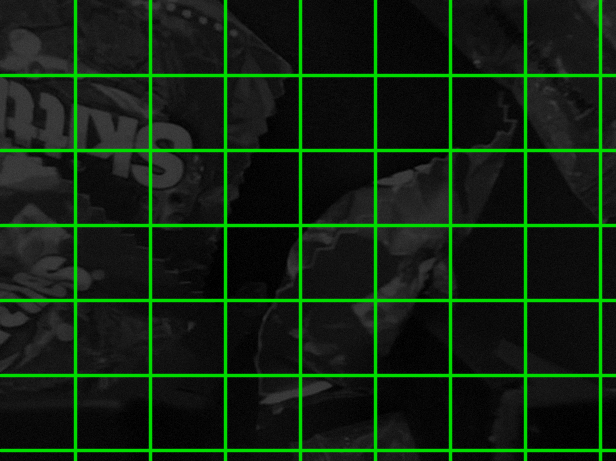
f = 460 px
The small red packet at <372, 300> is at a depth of 0.078 m.
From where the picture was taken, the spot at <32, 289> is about 0.091 m away.
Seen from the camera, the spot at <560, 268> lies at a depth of 0.103 m.
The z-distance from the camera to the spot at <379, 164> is 0.096 m.
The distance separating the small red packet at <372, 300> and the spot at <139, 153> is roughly 0.052 m.
